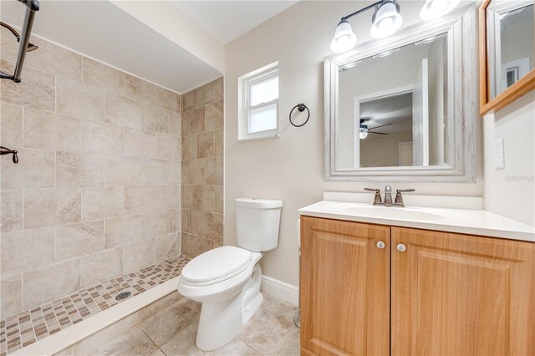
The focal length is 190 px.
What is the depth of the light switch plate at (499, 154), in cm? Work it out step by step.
Edge pixels: (498, 138), (499, 169)
Actual size ~ 12.7 cm
Apparent size = sqrt((499 - 498)**2 + (169 - 138)**2) = 31 px
Depth = focal length * actual size / apparent size = 190 * 12.7 / 31 = 77.8 cm
